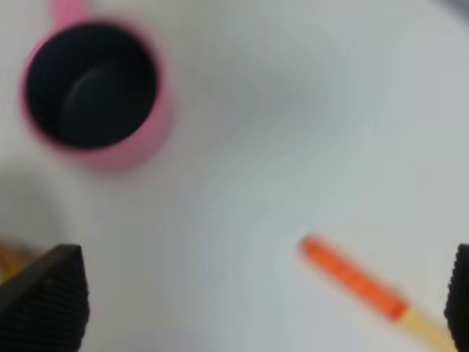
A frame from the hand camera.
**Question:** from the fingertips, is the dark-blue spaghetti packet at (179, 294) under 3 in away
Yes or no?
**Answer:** I can't see the dark-blue spaghetti packet here.

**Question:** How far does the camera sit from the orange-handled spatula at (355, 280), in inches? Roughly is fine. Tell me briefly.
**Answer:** Close to 13 in.

